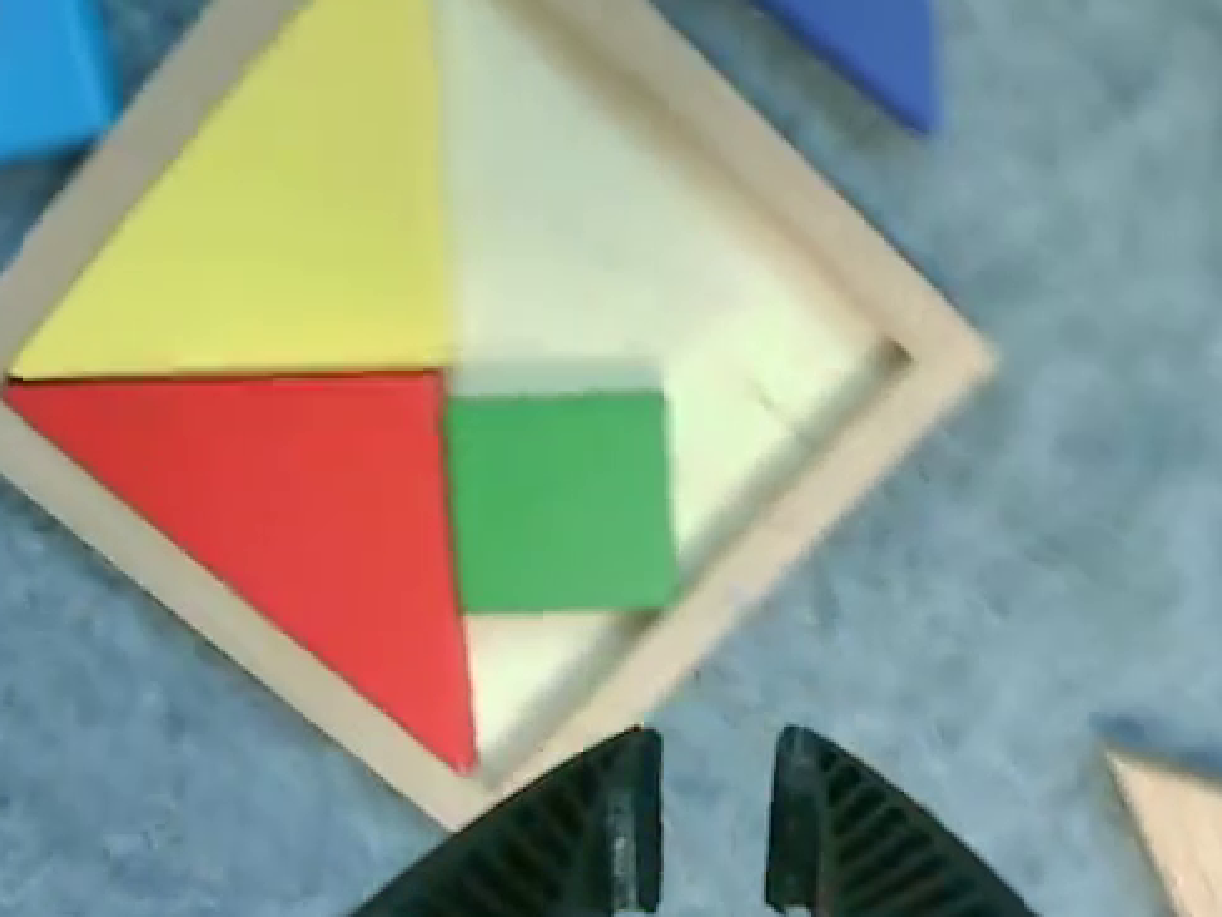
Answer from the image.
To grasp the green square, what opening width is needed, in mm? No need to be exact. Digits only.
35

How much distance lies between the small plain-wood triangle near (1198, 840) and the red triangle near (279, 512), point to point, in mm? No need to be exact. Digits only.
163

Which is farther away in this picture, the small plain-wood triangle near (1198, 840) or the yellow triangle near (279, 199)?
small plain-wood triangle

